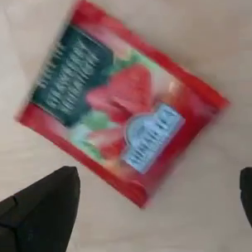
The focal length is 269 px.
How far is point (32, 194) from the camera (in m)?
0.074
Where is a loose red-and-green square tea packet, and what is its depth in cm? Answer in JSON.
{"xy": [122, 131], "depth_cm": 12.3}
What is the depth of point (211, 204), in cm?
12.9
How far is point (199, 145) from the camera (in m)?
0.122
